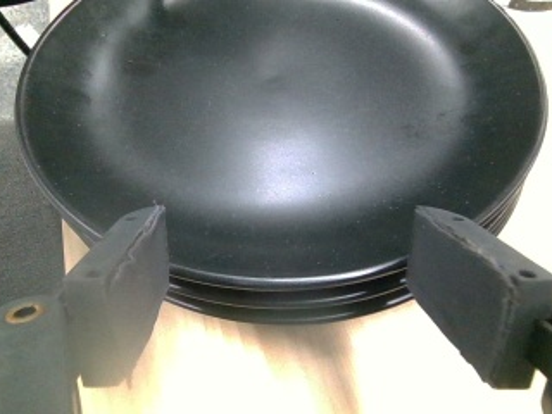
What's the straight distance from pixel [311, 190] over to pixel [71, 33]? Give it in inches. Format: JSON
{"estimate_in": 5.6}
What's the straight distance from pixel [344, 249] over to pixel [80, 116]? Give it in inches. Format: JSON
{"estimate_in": 5.2}
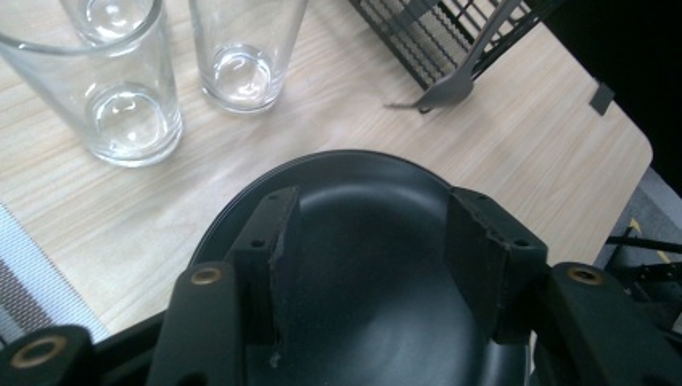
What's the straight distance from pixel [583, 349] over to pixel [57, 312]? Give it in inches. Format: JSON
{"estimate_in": 9.0}
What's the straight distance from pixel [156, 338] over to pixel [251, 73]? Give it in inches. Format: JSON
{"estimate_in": 6.7}
